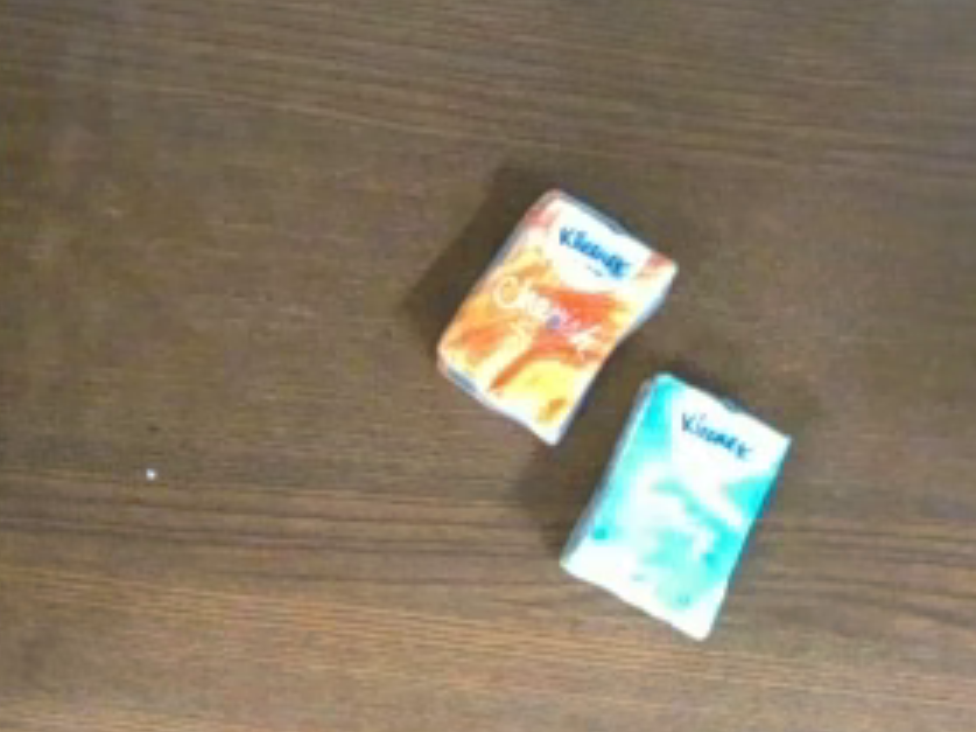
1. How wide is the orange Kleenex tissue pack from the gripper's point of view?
0.050 metres.
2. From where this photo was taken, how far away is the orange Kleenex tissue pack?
0.398 metres.
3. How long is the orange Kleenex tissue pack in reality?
0.078 metres.
